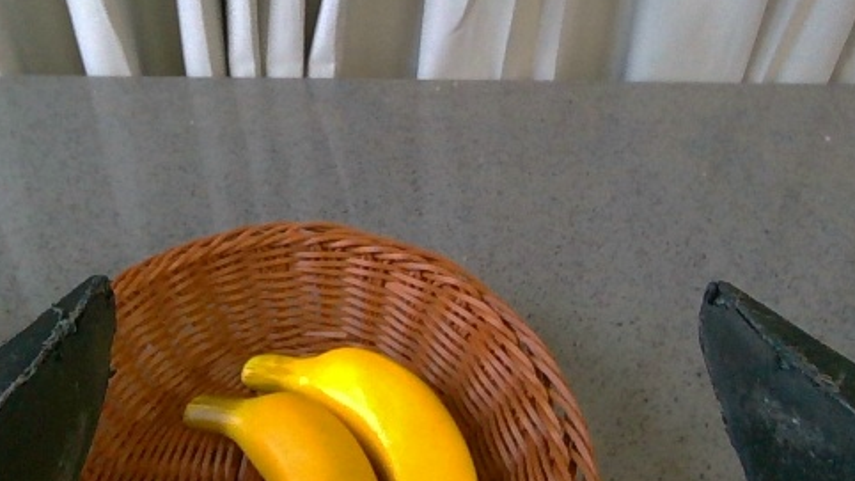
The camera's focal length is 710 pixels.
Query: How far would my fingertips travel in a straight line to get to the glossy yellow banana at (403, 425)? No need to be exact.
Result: 21 cm away.
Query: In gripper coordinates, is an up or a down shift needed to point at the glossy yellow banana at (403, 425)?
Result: It's down in the gripper's frame.
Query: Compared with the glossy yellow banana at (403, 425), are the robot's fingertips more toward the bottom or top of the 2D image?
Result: The robot's fingertips are closer to the top edge than the glossy yellow banana at (403, 425).
